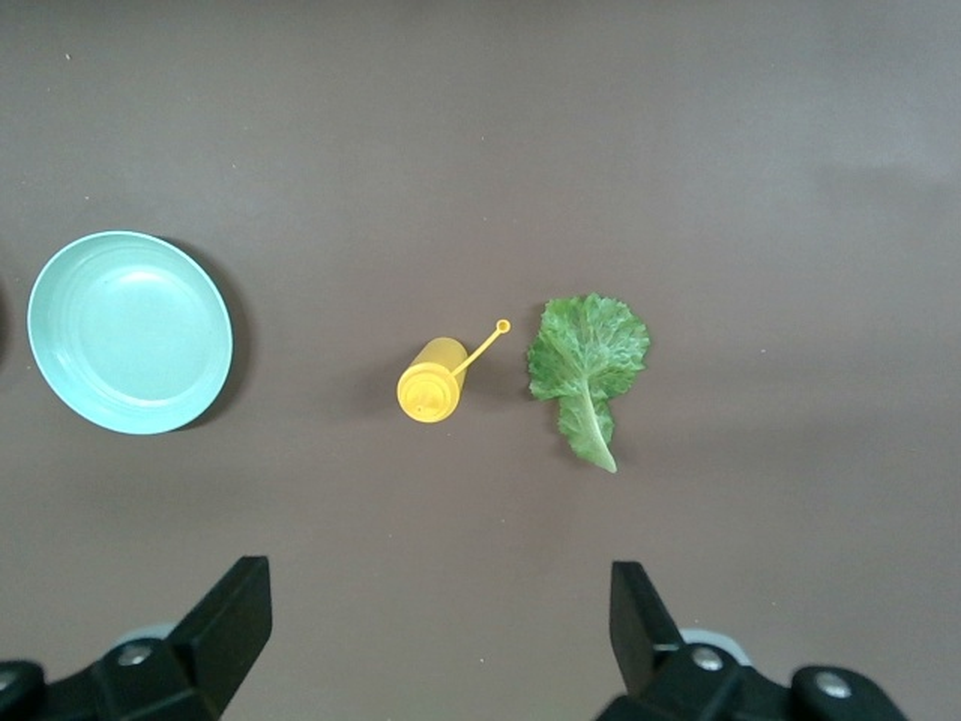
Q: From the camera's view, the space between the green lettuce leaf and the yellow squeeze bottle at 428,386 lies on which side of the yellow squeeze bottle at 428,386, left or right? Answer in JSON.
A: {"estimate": "right"}
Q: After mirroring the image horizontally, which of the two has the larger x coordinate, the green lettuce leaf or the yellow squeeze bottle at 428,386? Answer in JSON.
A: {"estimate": "the yellow squeeze bottle"}
